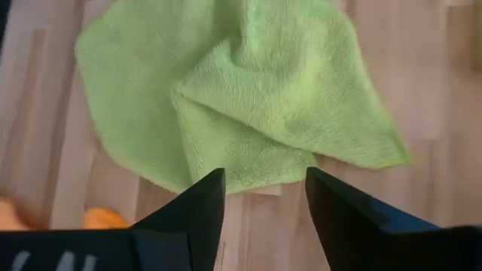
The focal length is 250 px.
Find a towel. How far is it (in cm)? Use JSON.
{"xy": [241, 98], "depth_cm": 20.5}
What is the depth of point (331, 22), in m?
0.220
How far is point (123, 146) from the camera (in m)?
0.233
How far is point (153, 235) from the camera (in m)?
0.041
